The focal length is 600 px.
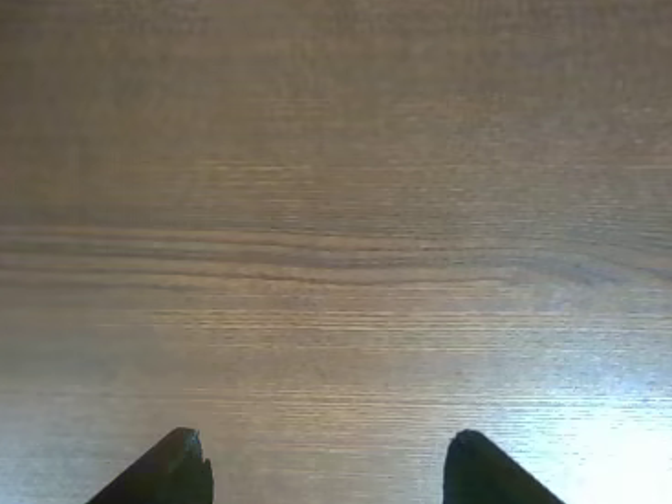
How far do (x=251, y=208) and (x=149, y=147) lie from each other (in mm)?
72

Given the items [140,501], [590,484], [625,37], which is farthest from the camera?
[590,484]

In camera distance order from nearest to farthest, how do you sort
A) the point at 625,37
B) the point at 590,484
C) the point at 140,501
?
the point at 140,501
the point at 625,37
the point at 590,484

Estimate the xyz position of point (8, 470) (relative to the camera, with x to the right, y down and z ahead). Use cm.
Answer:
(-21.0, 13.9, 37.5)

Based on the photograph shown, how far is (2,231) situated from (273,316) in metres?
0.176

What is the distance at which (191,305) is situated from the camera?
1.183 feet

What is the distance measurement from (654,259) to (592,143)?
0.077m

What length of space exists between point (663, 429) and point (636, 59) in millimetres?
218

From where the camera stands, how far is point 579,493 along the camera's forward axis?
1.193ft

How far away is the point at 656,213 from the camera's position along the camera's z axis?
34.6cm

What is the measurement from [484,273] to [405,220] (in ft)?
0.184

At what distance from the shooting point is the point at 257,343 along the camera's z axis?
1.186ft

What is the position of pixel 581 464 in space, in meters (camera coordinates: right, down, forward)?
(0.148, 0.128, 0.362)

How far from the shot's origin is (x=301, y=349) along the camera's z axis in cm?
36.1

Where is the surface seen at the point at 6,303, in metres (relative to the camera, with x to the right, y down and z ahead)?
(-0.205, 0.032, 0.365)

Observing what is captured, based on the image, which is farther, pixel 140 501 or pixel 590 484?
pixel 590 484

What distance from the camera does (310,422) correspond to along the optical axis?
1.198 feet

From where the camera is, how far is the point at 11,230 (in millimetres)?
360

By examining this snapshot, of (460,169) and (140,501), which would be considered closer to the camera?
(140,501)

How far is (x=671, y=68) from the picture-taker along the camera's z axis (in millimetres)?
339

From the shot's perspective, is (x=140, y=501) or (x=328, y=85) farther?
(x=328, y=85)

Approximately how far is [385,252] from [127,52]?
0.194 meters

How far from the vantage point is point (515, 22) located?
34.0cm
